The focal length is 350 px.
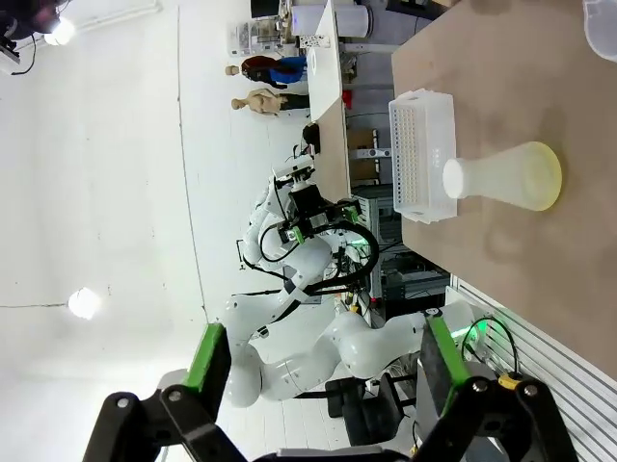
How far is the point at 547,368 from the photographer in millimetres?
598

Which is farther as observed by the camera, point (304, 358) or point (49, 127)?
point (49, 127)

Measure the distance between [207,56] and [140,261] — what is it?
309.0cm

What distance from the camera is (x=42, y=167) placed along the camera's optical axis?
4.085 metres

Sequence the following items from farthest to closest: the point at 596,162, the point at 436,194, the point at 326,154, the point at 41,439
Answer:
1. the point at 41,439
2. the point at 326,154
3. the point at 436,194
4. the point at 596,162

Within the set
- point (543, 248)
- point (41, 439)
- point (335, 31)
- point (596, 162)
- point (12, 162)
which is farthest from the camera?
point (12, 162)

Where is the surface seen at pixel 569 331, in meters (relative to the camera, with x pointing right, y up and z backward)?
(0.379, -0.139, -0.400)

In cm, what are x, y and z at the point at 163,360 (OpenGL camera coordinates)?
(-201.9, -169.5, -431.9)

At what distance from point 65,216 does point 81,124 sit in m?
1.381

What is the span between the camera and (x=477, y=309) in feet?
2.894

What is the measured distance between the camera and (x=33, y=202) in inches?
162.37

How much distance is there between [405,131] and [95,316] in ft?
18.208

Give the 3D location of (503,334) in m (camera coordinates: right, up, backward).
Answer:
(0.487, -0.245, -0.766)

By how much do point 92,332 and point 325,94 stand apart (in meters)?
5.207

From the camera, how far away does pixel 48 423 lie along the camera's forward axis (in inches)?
109.22

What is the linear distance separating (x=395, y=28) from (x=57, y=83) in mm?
4719

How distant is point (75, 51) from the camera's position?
383.3 cm

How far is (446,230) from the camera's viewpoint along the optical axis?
77.7 centimetres

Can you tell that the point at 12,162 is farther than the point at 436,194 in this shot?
Yes

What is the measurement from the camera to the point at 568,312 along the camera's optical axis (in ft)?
1.325

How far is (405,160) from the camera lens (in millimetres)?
858

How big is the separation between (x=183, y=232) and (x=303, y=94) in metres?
2.503

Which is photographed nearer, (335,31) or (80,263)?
(335,31)
